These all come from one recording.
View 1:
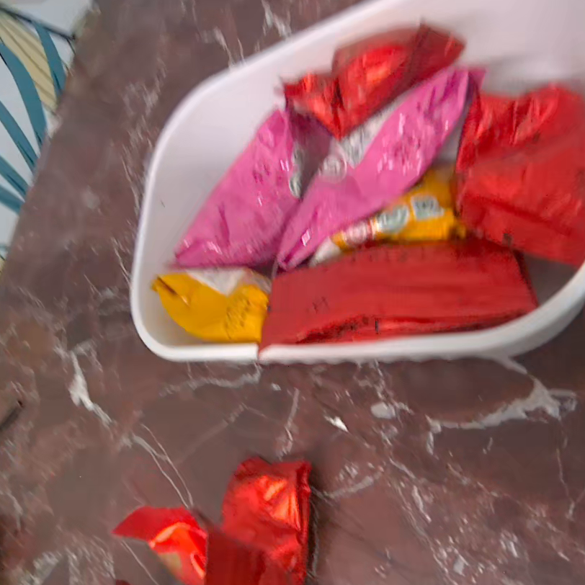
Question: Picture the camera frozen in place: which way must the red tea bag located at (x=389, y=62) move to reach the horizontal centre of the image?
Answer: left

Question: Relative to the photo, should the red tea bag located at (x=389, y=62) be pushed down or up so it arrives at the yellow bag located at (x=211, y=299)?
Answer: down

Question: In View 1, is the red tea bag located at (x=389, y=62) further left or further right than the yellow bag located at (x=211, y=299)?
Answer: right

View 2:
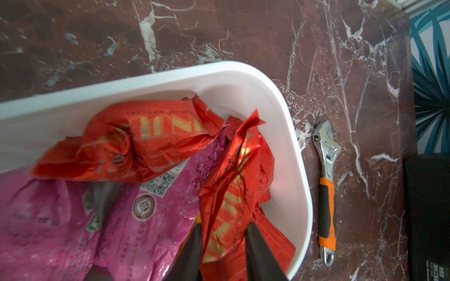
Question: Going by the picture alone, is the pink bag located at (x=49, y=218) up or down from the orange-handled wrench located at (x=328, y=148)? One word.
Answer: down

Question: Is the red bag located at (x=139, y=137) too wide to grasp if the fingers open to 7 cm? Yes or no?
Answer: no

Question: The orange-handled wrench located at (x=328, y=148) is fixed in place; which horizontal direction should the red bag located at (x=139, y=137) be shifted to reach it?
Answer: right

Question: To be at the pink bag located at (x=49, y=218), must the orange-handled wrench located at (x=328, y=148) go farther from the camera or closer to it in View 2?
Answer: closer

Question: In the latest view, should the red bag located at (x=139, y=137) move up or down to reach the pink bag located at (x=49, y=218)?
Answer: down

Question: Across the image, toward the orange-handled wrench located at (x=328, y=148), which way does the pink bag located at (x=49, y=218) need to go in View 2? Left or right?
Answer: right

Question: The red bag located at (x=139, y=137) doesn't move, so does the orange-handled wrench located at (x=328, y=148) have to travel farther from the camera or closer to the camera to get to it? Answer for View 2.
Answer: closer

